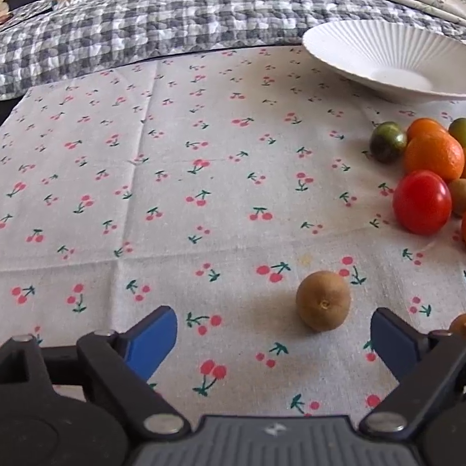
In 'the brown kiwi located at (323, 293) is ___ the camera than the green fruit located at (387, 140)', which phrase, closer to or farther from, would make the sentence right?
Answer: Closer to
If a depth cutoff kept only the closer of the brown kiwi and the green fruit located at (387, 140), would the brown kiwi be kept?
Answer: Yes
